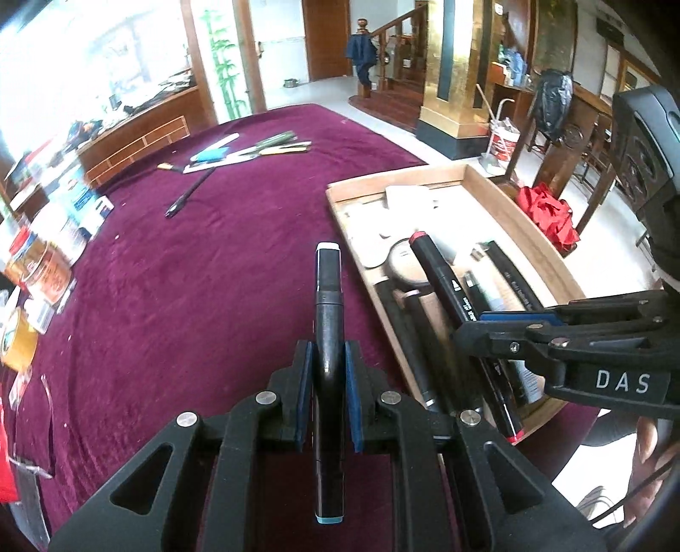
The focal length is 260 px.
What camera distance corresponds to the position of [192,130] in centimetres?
96.2

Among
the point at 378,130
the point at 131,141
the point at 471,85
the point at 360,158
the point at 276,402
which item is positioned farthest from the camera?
the point at 378,130

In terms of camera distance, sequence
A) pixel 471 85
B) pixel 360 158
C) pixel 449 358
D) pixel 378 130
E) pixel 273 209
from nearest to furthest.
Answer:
pixel 449 358
pixel 273 209
pixel 360 158
pixel 471 85
pixel 378 130

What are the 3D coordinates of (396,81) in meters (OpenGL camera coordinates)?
(0.836, 2.396, -2.440)

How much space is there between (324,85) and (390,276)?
15.109ft

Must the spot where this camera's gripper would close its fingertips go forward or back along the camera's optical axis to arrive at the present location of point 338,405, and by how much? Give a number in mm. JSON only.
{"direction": "back", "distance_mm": 25}

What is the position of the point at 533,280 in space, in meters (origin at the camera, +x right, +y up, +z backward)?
(0.227, -0.002, -0.224)

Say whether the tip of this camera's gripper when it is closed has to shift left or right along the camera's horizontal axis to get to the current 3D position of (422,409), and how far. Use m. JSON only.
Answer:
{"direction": "right", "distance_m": 0.030}

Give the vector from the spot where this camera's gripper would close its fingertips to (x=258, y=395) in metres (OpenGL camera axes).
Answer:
(-0.022, -0.004, 0.052)

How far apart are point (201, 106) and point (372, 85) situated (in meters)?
2.698

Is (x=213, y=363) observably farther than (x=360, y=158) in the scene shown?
No

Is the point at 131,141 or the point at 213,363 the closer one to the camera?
the point at 213,363

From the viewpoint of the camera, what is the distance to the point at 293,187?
36.2 centimetres

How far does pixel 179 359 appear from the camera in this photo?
0.703ft

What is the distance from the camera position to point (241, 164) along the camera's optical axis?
42.4 cm

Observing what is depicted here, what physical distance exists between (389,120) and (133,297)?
274.7 centimetres

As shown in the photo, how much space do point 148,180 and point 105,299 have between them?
1.038 feet

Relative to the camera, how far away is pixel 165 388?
19.6cm

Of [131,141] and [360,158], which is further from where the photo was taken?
[131,141]

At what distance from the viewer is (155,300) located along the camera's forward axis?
25.6cm

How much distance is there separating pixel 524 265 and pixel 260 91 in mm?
1311

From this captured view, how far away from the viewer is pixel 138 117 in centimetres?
73.7

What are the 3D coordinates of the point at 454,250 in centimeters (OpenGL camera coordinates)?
(12.3, 2.8, -23.1)

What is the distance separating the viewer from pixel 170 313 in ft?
0.807

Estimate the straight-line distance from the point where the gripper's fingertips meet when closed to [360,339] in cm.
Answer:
9.4

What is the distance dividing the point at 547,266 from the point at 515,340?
20.3cm

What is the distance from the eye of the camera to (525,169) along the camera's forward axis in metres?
1.758
